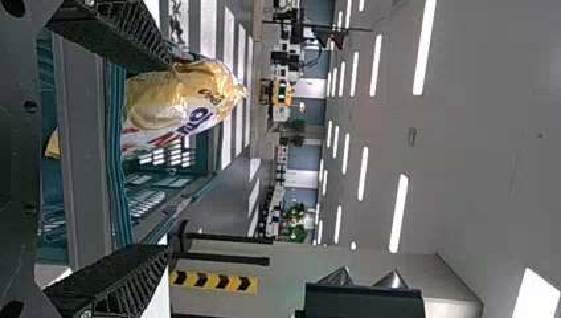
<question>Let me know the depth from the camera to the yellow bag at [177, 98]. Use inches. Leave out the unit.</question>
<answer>12.9</answer>
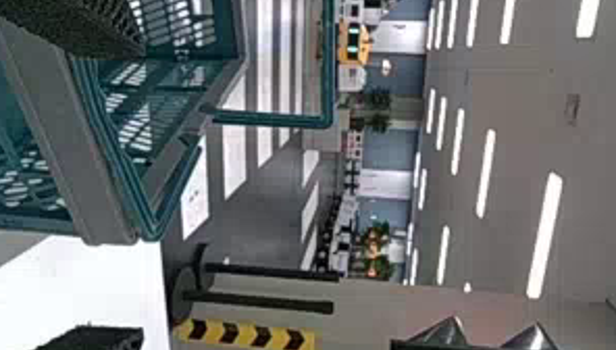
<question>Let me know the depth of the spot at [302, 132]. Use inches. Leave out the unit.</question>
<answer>257.6</answer>
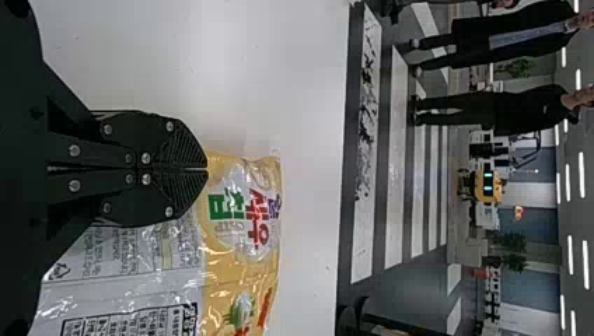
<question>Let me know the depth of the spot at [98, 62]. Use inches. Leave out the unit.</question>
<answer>8.0</answer>
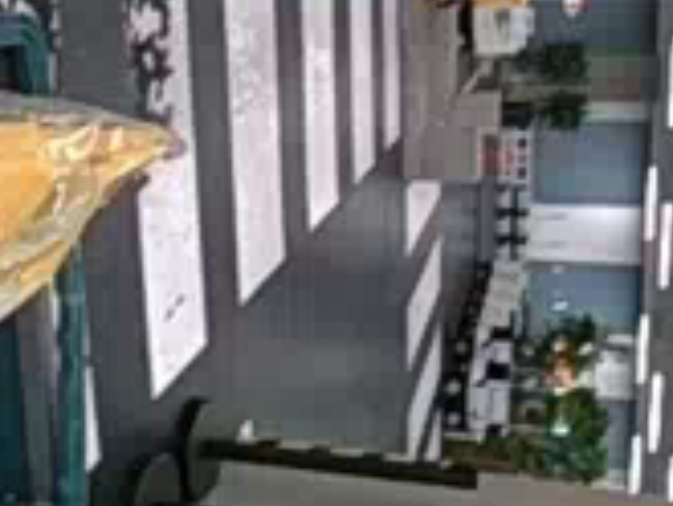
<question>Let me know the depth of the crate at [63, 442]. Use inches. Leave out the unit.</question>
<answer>13.3</answer>
